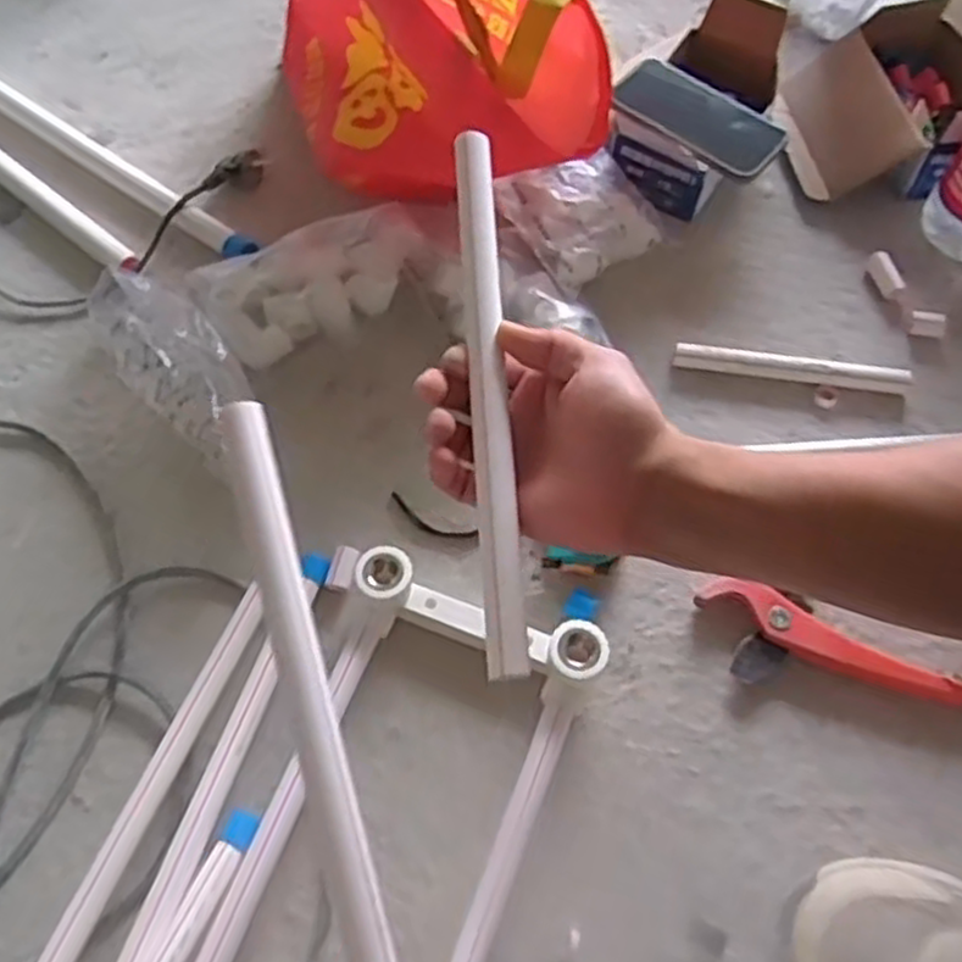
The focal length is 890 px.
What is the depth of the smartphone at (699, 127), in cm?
81.9
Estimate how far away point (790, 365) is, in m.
0.765
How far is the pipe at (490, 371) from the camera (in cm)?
47.6
